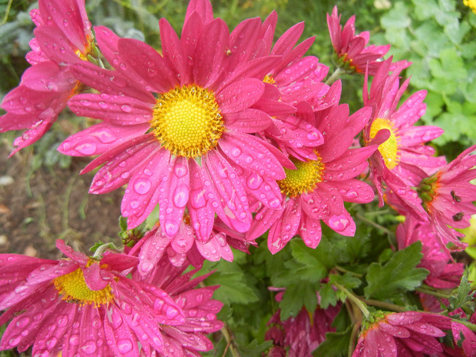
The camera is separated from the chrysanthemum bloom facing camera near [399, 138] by 16.8 centimeters.
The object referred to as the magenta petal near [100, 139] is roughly 2.5 centimeters long.
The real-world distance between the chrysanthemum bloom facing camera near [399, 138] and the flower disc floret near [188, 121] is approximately 8.0 centimeters.
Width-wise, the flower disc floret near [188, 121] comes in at 2.1 centimeters.
